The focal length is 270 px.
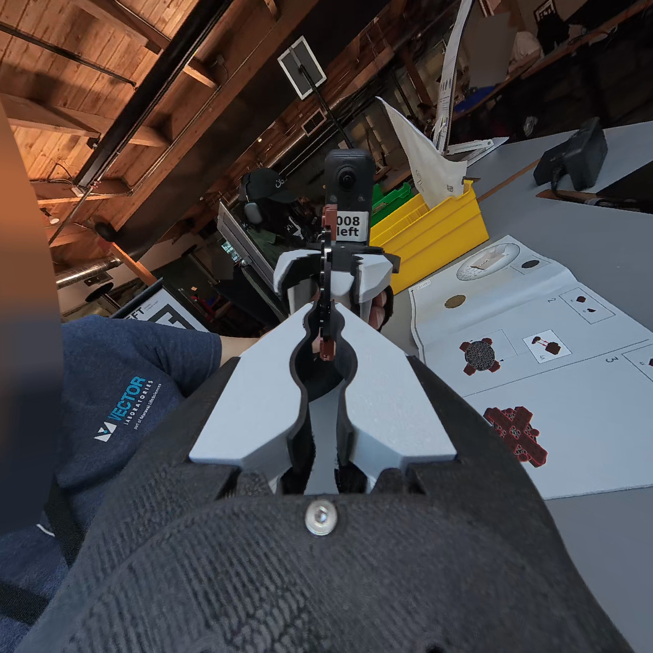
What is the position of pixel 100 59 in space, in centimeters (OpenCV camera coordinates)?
(-239.0, -282.4, 289.2)

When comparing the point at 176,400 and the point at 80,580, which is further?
the point at 176,400

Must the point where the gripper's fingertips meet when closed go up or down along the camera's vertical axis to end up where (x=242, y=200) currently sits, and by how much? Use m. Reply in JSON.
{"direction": "up", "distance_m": 0.574}

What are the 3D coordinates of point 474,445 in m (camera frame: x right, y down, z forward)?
(0.036, 0.029, 0.067)

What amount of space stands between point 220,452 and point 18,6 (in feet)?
13.11

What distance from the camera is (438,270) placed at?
0.50 meters

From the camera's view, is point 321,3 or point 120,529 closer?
point 120,529

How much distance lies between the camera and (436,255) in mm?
488

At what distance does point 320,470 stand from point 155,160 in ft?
20.39

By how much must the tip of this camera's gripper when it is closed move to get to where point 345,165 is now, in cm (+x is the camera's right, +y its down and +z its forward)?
(1.8, -12.8, 8.7)

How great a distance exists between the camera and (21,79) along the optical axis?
2573 millimetres

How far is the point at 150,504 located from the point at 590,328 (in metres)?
0.32

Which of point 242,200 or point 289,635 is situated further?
point 242,200

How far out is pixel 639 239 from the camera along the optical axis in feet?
0.89

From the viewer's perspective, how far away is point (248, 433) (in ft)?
0.23

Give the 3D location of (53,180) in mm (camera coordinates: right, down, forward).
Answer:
(-3793, -2023, 3803)

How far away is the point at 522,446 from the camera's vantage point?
198 mm

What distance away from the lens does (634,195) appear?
325 millimetres

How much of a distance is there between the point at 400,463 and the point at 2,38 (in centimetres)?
416.8

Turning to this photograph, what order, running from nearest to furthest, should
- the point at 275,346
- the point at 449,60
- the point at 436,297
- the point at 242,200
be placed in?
1. the point at 275,346
2. the point at 436,297
3. the point at 449,60
4. the point at 242,200

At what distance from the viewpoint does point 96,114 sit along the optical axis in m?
3.45

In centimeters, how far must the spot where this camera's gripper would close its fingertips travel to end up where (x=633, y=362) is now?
22.7

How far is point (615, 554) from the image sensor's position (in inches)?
5.37

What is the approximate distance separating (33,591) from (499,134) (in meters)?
5.04

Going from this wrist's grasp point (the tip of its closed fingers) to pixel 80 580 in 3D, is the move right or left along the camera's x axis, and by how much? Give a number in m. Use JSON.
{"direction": "left", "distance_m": 0.040}

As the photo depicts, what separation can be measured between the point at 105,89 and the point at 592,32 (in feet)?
15.09

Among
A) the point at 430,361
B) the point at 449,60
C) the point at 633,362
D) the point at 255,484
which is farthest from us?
the point at 449,60
